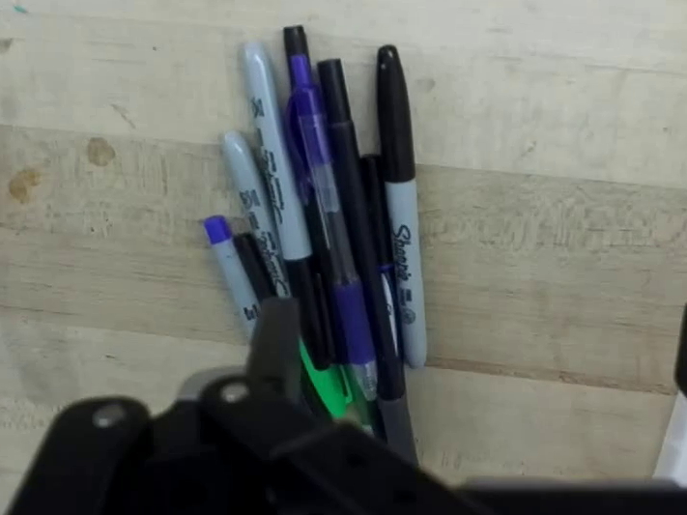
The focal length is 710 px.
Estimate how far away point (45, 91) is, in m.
0.289
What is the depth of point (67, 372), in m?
0.343
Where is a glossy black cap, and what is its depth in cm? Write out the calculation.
Location: (390, 78)
Opposite edges: (388, 45), (399, 182)
Size in pixels = sqrt((399 - 388)**2 + (182 - 45)**2) = 137 px
Actual size ~ 5.0 cm
Depth = focal length * actual size / size in pixels = 710 * 5.0 / 137 = 25.9 cm
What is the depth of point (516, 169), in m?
0.279
